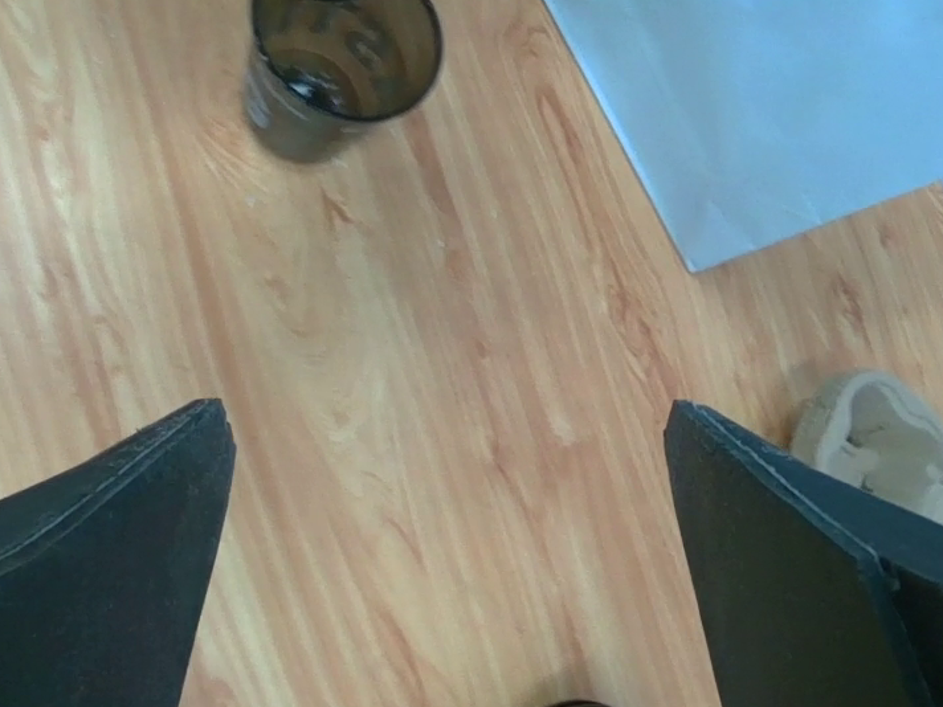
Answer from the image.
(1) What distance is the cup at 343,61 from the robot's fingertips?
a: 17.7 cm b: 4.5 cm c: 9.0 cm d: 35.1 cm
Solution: d: 35.1 cm
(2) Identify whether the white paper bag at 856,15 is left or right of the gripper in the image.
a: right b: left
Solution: a: right
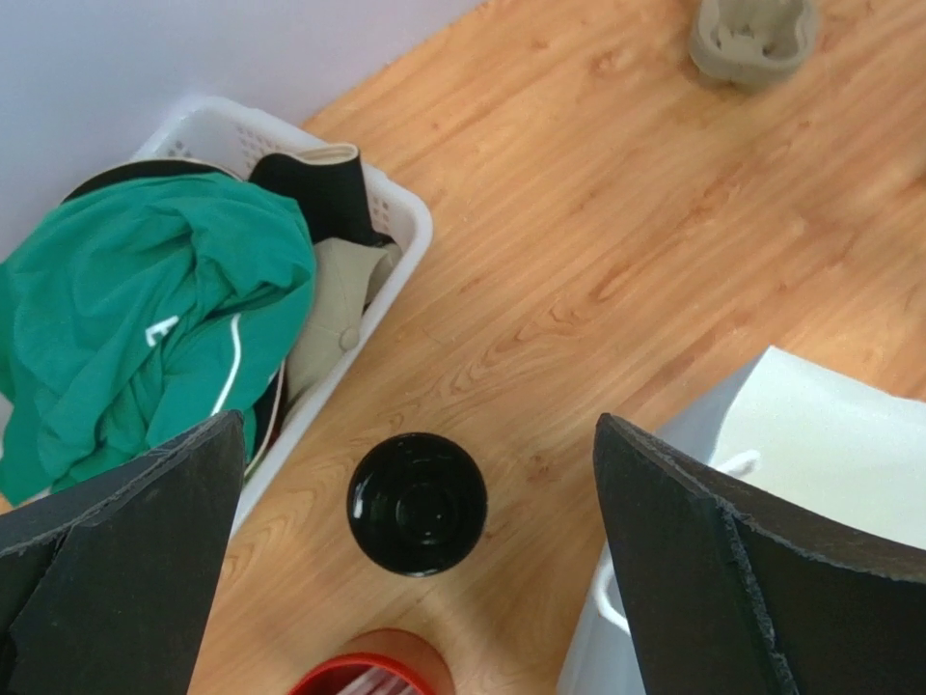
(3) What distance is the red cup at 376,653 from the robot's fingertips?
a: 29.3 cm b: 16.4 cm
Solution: a: 29.3 cm
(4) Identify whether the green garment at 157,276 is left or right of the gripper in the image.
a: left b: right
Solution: a: left
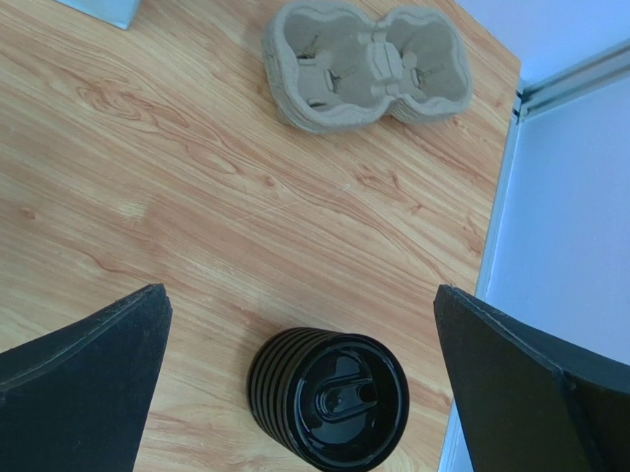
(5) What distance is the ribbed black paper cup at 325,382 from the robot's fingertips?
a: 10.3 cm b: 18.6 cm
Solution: b: 18.6 cm
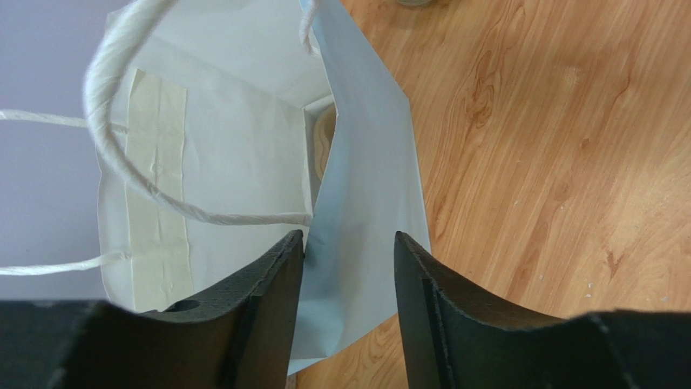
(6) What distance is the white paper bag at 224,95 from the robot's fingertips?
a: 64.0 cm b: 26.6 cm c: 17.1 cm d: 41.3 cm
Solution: b: 26.6 cm
